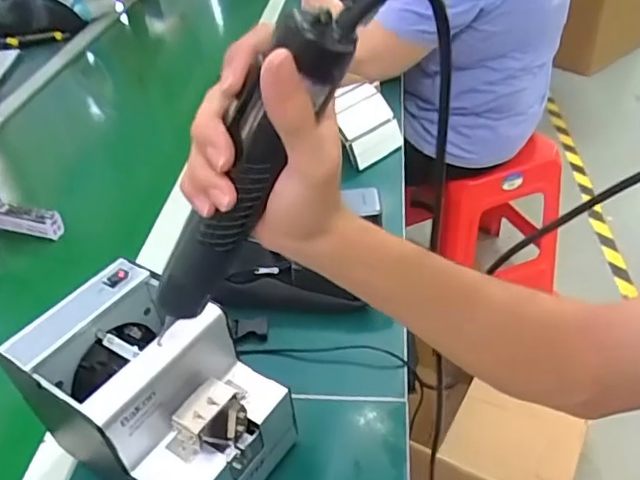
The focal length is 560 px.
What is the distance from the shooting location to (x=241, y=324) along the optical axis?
0.619m

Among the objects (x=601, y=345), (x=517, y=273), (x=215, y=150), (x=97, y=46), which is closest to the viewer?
(x=215, y=150)

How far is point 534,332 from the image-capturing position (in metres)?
0.374

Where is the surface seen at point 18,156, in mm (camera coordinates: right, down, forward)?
(-946, -258, 1794)

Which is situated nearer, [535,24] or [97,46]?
[535,24]

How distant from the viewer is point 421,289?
0.364 m

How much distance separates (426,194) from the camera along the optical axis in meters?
1.715

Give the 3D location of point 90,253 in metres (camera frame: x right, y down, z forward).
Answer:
(-0.888, 0.054, 2.186)

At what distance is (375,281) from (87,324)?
243 millimetres

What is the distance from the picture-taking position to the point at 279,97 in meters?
0.248

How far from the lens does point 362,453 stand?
0.487 m

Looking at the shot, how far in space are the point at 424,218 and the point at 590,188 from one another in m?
0.953

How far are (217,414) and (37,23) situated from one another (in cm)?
162.1

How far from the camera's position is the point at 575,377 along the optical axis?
0.375 m

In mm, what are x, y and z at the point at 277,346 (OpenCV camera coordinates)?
(-45, 115, 591)

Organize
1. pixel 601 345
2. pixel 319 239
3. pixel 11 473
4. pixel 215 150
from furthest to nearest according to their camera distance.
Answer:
pixel 11 473 → pixel 601 345 → pixel 319 239 → pixel 215 150

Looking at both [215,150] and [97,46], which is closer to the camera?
[215,150]

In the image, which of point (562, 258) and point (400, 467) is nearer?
point (400, 467)

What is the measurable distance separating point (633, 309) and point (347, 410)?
10.72 inches

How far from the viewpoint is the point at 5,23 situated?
5.232 feet

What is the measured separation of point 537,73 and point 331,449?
3.191ft

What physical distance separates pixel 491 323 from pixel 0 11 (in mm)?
1716

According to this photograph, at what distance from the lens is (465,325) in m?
0.377
